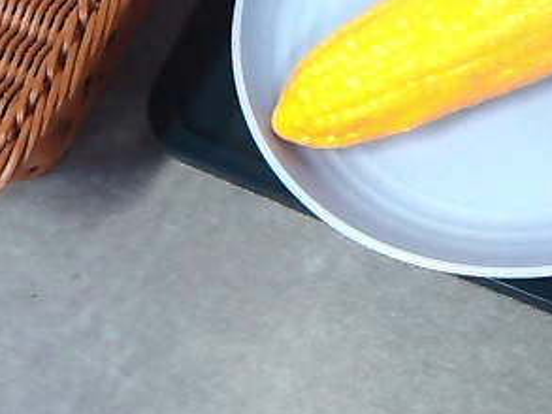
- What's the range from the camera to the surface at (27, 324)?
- Approximately 13.0in.
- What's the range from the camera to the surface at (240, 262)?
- Approximately 12.4in.
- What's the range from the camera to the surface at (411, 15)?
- Approximately 11.0in.
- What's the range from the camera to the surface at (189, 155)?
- Approximately 13.1in.
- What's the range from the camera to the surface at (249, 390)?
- Approximately 11.6in.
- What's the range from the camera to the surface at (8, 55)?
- Approximately 14.8in.
